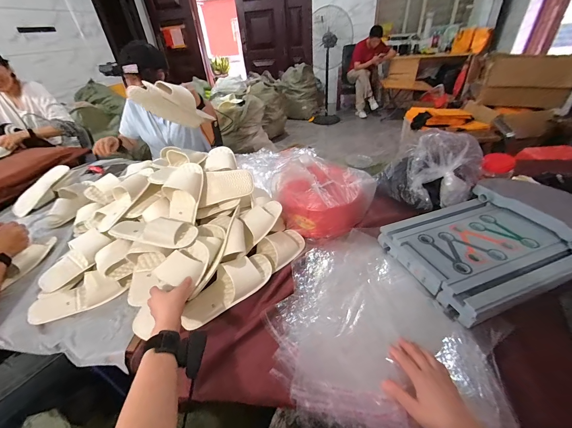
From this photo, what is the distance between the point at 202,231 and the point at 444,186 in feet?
2.615

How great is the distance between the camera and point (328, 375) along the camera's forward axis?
468mm

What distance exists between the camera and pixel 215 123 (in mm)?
2096

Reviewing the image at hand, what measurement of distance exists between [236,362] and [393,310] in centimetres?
36.3

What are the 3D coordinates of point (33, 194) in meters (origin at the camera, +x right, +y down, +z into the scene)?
(-1.118, -0.085, 1.123)

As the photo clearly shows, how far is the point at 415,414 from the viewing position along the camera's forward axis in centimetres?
40.1

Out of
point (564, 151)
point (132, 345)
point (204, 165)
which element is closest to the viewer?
point (132, 345)

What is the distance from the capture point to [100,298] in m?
0.656

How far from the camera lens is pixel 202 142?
1.635m

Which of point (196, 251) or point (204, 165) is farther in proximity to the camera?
point (204, 165)

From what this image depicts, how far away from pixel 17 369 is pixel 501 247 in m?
1.332

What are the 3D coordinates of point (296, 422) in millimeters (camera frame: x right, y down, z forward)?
(22, 422, 513)

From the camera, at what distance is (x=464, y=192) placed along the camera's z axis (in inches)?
33.89

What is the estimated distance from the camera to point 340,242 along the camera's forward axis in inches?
29.78

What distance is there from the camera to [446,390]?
40.1 centimetres

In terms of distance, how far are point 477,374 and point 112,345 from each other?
0.761 metres

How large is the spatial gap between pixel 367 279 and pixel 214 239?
43.2 centimetres

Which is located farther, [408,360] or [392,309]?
[392,309]

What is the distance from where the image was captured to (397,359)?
0.478m

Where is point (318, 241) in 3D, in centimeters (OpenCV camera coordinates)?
(9.9, 8.3, 77.8)

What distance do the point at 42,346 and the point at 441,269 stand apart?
0.946 meters

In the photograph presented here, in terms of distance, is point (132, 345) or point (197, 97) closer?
point (132, 345)

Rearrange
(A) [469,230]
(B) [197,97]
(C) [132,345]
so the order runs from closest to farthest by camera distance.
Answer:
(C) [132,345] < (A) [469,230] < (B) [197,97]
